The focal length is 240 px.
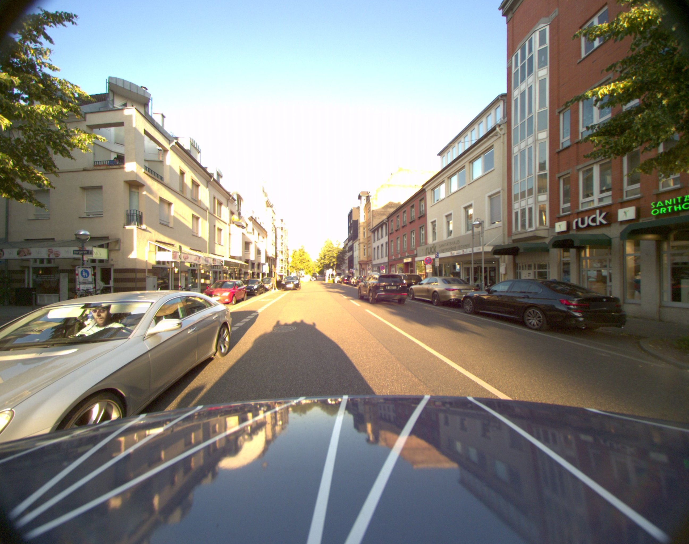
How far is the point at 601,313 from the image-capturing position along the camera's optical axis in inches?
228

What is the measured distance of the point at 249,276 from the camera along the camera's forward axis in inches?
1336

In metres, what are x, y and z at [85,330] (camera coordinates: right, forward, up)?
(-3.51, 3.26, -0.76)

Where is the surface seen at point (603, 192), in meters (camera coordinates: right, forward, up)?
(9.93, 9.32, 3.18)

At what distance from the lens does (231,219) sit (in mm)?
27935

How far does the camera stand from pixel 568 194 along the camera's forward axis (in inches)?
415

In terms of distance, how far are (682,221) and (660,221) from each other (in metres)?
0.48

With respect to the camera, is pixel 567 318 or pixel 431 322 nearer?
pixel 567 318

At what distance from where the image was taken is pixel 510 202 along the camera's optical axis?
13.1 metres

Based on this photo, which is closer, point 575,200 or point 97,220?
point 575,200

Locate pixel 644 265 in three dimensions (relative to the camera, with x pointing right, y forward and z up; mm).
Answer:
(9562, 7756, 308)

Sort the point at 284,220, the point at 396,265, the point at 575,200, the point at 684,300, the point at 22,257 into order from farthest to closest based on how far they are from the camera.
1. the point at 284,220
2. the point at 396,265
3. the point at 22,257
4. the point at 575,200
5. the point at 684,300

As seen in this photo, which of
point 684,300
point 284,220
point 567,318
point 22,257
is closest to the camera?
point 567,318

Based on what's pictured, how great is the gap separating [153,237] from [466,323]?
55.5ft

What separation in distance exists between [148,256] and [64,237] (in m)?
4.32

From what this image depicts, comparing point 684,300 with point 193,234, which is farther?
point 193,234

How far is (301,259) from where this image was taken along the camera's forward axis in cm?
6396

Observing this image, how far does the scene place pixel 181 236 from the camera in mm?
17148

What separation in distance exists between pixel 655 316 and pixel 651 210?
3.30m

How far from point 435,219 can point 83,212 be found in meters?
23.7

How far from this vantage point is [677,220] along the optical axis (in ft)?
23.4

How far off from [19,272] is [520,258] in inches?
1084

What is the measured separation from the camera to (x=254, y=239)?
34.8 m
